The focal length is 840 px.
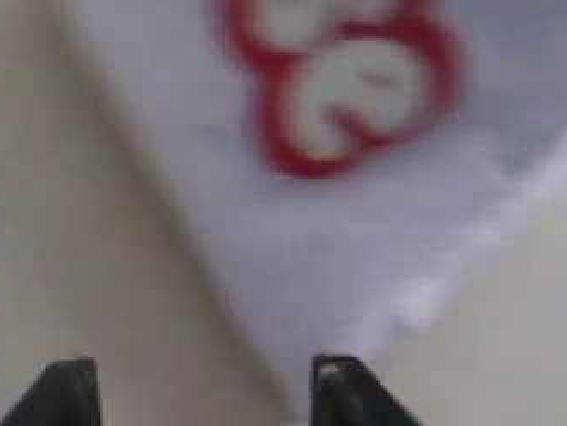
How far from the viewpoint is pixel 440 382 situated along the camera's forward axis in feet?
1.13

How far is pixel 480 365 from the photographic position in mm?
353

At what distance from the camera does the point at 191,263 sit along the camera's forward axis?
322 mm

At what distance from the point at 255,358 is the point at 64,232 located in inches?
3.37

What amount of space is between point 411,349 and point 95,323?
0.13m

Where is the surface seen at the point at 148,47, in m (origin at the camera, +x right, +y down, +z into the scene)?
(-0.051, -0.063, 0.317)

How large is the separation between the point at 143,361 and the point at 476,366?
5.36 inches

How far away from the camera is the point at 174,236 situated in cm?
32.3

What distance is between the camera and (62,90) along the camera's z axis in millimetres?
325

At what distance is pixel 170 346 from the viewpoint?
0.31m

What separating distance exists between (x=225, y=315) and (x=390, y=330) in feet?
0.21

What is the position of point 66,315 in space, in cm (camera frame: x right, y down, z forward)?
(-7.8, 3.7, 30.0)

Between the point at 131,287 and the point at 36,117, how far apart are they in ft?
0.25

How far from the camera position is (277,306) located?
0.31 metres

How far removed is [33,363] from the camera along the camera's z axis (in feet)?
0.95

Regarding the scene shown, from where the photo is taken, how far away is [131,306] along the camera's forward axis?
30.9 centimetres

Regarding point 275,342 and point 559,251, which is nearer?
point 275,342

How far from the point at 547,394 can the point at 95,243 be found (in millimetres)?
193

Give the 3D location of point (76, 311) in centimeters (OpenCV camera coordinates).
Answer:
(-7.5, 3.6, 30.1)
